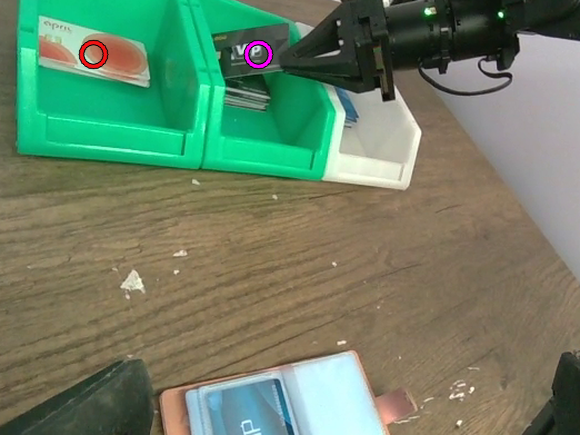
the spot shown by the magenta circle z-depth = 16 in
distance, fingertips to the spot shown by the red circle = 16 in
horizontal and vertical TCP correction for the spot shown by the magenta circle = 4 in to the left / 2 in up
